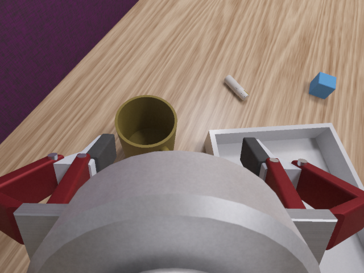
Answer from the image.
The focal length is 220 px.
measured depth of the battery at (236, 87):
14.3 in.
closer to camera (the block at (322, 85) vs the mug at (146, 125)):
The mug.
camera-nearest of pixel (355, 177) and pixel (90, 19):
Pixel (355, 177).
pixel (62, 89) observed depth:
13.6 in.
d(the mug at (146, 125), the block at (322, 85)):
11.6 in.
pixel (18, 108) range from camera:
17.8 in.
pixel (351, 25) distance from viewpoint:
19.6 in.
